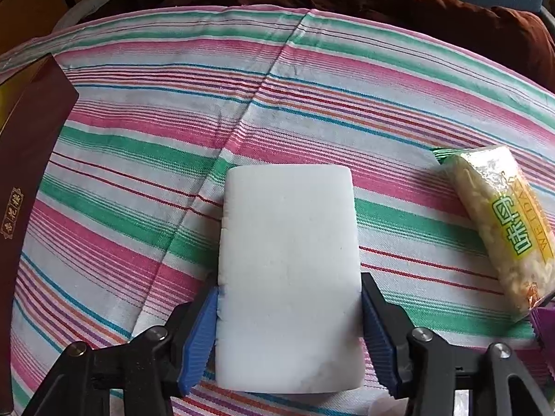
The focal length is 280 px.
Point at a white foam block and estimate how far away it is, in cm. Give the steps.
Location: (288, 267)
Endpoints: (218, 279), (360, 279)
Size in pixels = 360 - 218 = 142 px
Real size ≈ 5.9 cm
Depth = focal length × real size / size in pixels = 280 × 5.9 / 142 = 11.6 cm
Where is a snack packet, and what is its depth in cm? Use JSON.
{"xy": [509, 191], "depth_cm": 12.8}
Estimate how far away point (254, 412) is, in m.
0.105
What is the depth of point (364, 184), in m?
0.156
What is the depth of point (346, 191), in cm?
12.6
